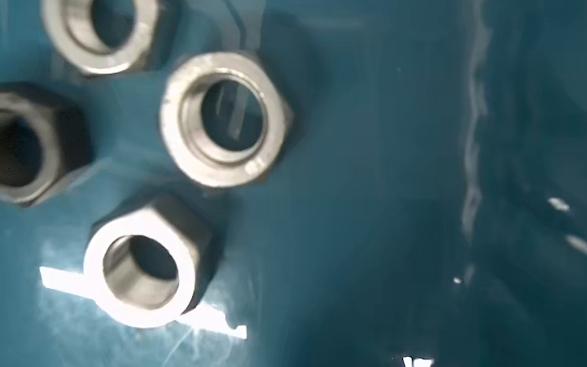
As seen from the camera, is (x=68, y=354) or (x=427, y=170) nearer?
(x=427, y=170)

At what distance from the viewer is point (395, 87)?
0.089 meters

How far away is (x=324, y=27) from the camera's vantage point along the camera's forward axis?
0.087 meters

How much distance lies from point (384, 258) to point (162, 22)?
64 mm

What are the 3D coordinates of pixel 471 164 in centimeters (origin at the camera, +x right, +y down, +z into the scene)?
(3.7, -0.4, 8.9)

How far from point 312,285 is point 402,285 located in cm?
2.0

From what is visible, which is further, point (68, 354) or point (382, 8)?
point (68, 354)

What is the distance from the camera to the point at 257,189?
0.096 m

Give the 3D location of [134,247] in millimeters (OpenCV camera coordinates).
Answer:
(-35, 13, 100)

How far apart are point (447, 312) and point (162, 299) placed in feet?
0.206

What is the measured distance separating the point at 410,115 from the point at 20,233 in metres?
0.091

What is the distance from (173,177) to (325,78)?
3.8 centimetres

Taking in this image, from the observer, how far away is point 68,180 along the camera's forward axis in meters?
0.098

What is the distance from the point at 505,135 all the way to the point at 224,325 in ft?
0.240

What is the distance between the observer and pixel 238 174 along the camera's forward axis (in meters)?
0.085

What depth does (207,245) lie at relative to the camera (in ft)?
0.316

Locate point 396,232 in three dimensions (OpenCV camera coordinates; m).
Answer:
(0.023, 0.010, 0.095)

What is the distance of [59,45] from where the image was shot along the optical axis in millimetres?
86

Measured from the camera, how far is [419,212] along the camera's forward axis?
94mm

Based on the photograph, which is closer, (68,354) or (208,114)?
(208,114)

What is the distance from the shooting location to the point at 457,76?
8.6cm
